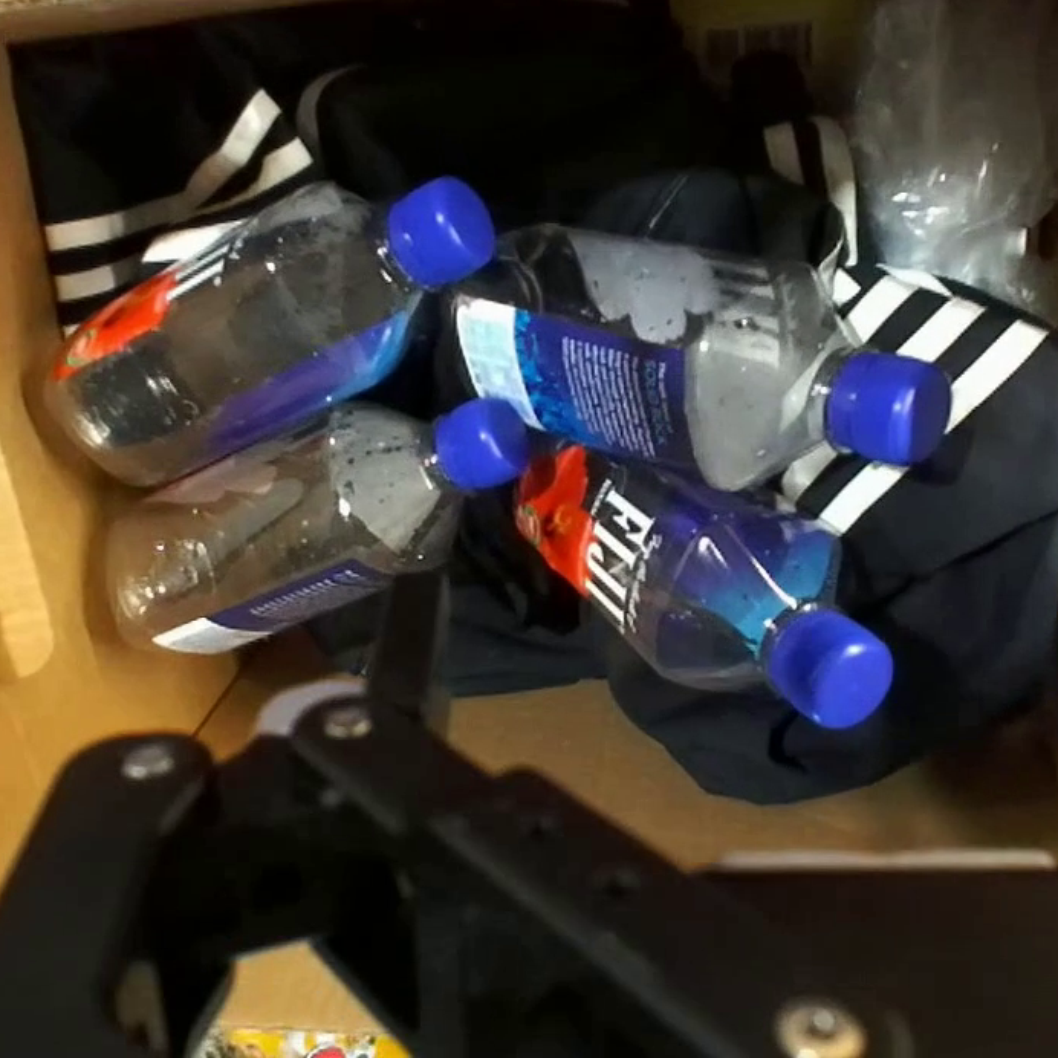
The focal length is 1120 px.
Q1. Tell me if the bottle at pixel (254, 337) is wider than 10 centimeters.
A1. no

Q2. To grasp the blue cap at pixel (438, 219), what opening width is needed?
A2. 3 centimeters

